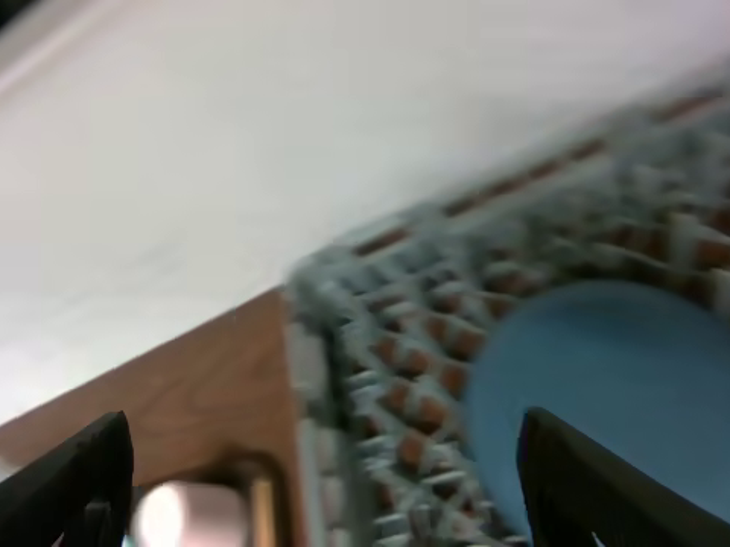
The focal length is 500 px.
For this photo, is pixel (128, 175) or the dish @ (622, 403) closer to the camera? Tell me briefly.
The dish @ (622, 403) is closer.

What is the Euclidean distance between the dish @ (622, 403) and pixel (554, 436)? Answer in mm. Tell me briefly.
Around 269mm.

From where the camera sits, does pixel (718, 34) lie nearer than pixel (64, 493)?
no

Nearer to camera: pixel (466, 208), or pixel (554, 436)? Tell me briefly.
It's pixel (554, 436).

